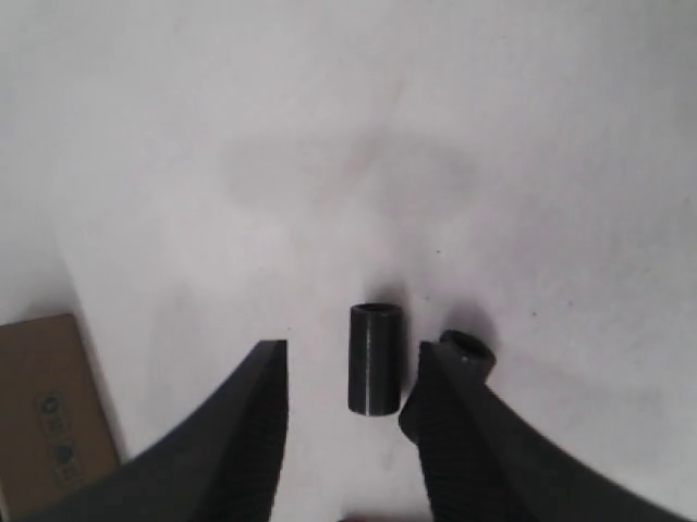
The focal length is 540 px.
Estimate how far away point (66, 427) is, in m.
0.240
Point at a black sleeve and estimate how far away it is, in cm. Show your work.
Position in the image: (377, 358)
Opposite edges: (376, 416), (379, 304)
Apparent span = √((379 - 376)² + (416 - 304)²) = 112 px
Actual span ≈ 3.5 cm
Depth = focal length × actual span / apparent span = 540 × 3.5 / 112 = 16.9 cm
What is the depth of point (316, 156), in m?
0.190
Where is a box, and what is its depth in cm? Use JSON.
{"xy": [49, 413], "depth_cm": 23.6}
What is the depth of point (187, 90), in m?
0.216
